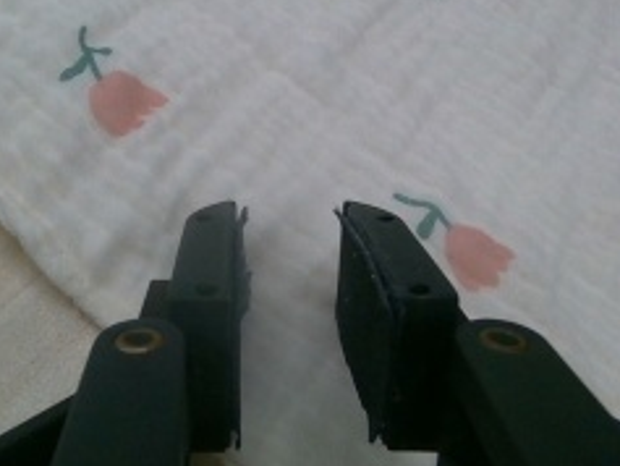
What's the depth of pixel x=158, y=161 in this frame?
12.0 centimetres or so.
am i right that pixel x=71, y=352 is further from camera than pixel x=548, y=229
no
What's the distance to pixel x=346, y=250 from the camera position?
The camera is 9.2 centimetres from pixel x=346, y=250.
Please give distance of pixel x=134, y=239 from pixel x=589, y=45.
Roughly 14.6 centimetres in a straight line.
